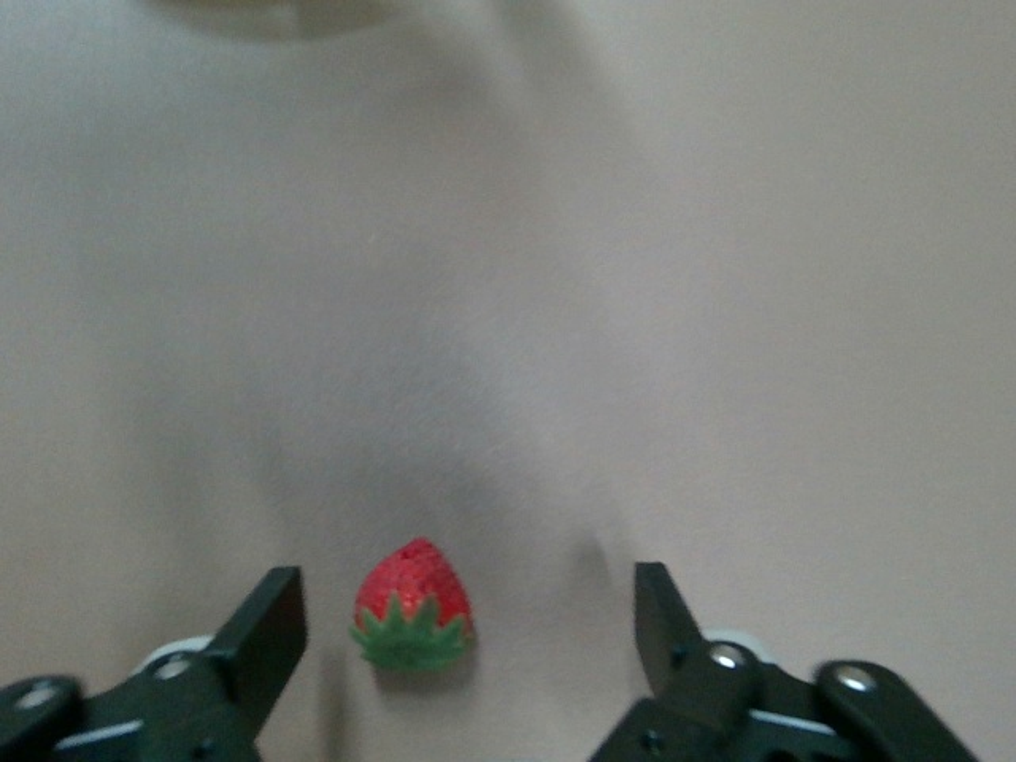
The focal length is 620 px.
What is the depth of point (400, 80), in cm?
26.7
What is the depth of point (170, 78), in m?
0.268
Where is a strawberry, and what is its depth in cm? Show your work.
Pixel: (415, 615)
Edge pixels: (378, 566), (442, 666)
Span in the image = sqrt((442 - 378)^2 + (666 - 566)^2) = 119 px
Real span: about 3.2 cm
Distance = focal length * real span / span in the image = 620 * 3.2 / 119 = 16.7 cm
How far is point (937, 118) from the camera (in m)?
0.253
